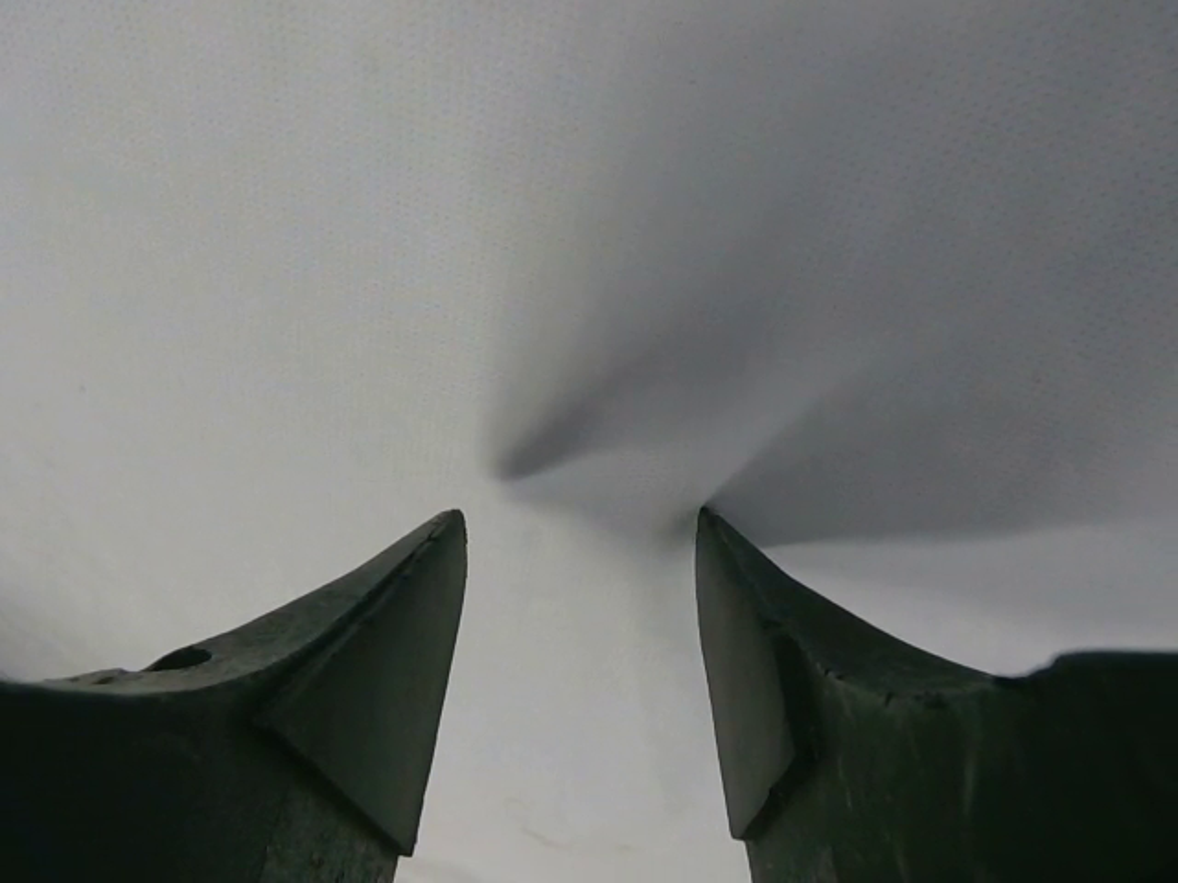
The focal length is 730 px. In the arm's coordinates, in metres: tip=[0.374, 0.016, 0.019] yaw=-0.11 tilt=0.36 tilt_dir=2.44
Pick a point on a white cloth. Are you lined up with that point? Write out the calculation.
White cloth: pixel (819, 267)
Spot straight below the gripper: (589, 501)
Offset right in the picture ≈ 0.037 m
Offset up in the picture ≈ 0.059 m
Picture right, in the arm's axes = (cos(yaw), sin(yaw)) = (cos(-0.11), sin(-0.11)) = (0.994, -0.110)
Picture up, in the arm's axes = (-sin(yaw), cos(yaw)) = (0.110, 0.994)
Move = offset right × picture right + offset up × picture up = 0.037 × (0.994, -0.110) + 0.059 × (0.110, 0.994) = (0.043, 0.055) m
Goal = tip + move = (0.374, 0.016) + (0.043, 0.055) = (0.417, 0.071) m
Length of the move = √(0.043² + 0.055²) = 0.070 m
Lined up (within 0.02 m)? 0.070 ≥ 0.02, so no
